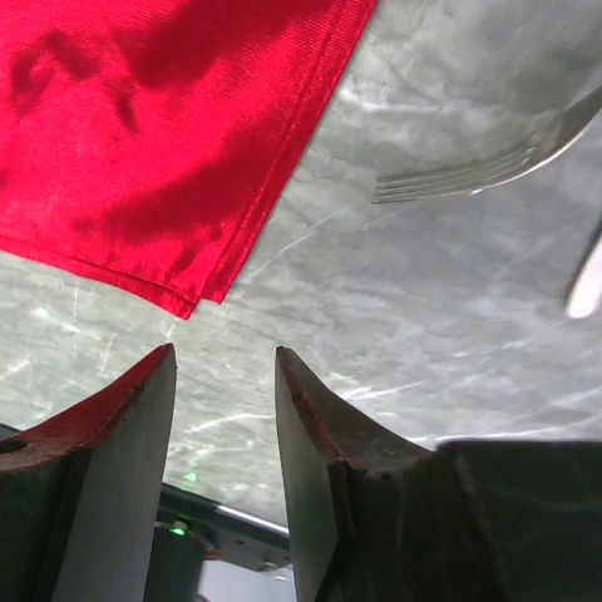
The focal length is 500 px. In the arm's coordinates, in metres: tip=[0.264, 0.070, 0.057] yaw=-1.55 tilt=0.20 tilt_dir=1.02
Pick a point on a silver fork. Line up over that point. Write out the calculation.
Silver fork: pixel (474, 176)
Spot straight below the gripper: (247, 265)
Offset right in the image ≈ 0.066 m
Offset up in the image ≈ 0.044 m
Image right, in the arm's axes = (cos(yaw), sin(yaw)) = (cos(-1.55), sin(-1.55)) = (0.021, -1.000)
Image up, in the arm's axes = (-sin(yaw), cos(yaw)) = (1.000, 0.021)
Move = offset right · image right + offset up · image up = 0.066 · (0.021, -1.000) + 0.044 · (1.000, 0.021) = (0.045, -0.065) m
New position = tip + move = (0.264, 0.070) + (0.045, -0.065) = (0.309, 0.005) m
Distance to move = √(0.045² + (-0.065)²) = 0.079 m
Already lined up (within 0.02 m)? 0.079 ≥ 0.02, so no
